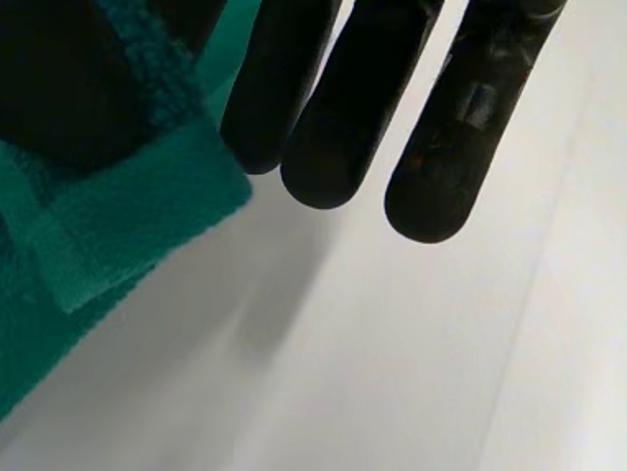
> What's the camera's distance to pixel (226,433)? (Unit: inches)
around 6.7 inches
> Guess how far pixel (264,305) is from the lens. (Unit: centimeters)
around 19.0 centimeters
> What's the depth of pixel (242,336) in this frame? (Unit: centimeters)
around 18.2 centimeters
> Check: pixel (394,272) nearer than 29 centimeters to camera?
yes
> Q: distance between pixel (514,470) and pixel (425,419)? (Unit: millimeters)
around 43 millimeters
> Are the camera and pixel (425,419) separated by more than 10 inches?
no
